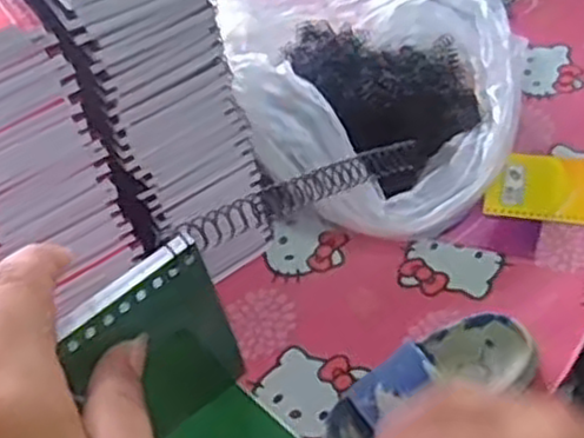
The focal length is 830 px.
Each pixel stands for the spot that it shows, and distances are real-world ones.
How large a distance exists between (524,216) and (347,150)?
0.567 feet

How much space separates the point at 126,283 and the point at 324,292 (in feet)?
1.398

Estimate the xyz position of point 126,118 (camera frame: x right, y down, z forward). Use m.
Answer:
(-0.108, -0.067, 0.573)

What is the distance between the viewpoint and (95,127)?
0.568m

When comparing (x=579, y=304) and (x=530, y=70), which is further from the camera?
(x=530, y=70)

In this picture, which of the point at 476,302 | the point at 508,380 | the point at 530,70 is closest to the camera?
the point at 508,380

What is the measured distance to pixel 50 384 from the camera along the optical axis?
21.5cm

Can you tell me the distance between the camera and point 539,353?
616 millimetres

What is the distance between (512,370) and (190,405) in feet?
1.123

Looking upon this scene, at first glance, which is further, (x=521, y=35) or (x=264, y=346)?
(x=521, y=35)

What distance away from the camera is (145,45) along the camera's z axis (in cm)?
55.0

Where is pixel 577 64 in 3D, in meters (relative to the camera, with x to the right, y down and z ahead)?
(0.296, -0.161, 0.833)

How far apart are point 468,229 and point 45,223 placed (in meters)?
0.346

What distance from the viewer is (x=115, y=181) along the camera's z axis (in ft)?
1.973

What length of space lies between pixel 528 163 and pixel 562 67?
0.148 m

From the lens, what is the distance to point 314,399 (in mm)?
628

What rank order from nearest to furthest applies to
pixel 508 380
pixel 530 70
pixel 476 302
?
1. pixel 508 380
2. pixel 476 302
3. pixel 530 70

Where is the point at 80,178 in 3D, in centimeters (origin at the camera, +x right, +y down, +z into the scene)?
(-14.0, -2.7, 58.3)

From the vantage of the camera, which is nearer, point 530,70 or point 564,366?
point 564,366

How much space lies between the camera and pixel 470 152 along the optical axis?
2.350ft

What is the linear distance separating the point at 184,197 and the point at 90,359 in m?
0.388

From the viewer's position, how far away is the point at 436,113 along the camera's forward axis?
30.53 inches

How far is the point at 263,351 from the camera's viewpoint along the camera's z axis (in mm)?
661
